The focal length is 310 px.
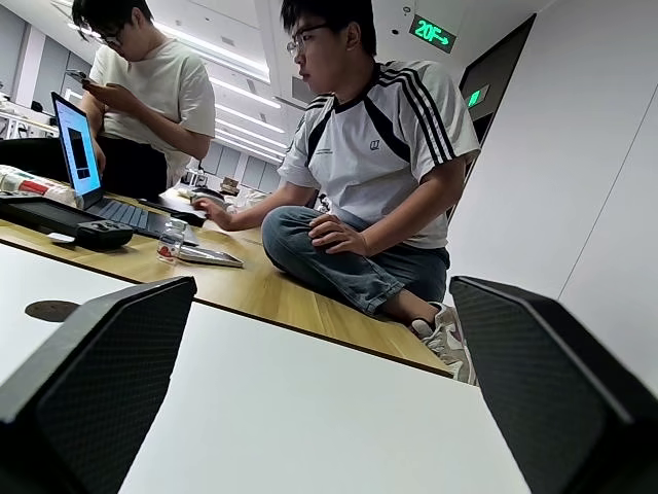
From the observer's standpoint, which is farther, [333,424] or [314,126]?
[314,126]

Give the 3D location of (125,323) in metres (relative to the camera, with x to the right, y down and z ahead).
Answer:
(-0.045, 0.013, 0.070)

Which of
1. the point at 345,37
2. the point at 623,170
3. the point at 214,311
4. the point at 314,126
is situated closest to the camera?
the point at 214,311

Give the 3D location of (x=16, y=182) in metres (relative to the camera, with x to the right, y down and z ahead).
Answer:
(-0.585, -0.156, 0.580)

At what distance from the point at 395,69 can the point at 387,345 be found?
0.72 m

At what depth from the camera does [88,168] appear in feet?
2.65

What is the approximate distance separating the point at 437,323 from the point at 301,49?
2.486ft

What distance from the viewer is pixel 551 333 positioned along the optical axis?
0.197ft

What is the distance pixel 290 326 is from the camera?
481mm

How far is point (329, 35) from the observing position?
30.36 inches

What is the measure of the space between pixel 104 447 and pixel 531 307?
93mm

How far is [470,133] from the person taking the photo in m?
0.77

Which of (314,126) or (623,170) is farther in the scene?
(623,170)

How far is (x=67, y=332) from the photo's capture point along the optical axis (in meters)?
0.06

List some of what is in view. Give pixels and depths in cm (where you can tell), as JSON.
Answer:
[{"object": "white bench", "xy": [307, 413], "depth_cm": 29.3}, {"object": "dark doorway", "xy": [495, 72]}]

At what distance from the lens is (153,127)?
46.19 inches

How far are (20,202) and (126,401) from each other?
2.179ft

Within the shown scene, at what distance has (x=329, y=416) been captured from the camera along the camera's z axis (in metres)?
0.30
